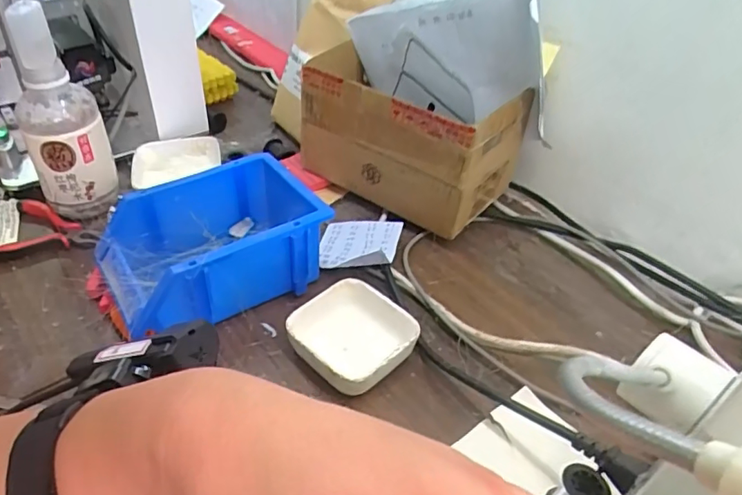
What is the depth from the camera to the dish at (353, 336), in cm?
42.8
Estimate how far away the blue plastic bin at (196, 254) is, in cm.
47.8
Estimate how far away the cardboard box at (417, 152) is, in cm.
55.7
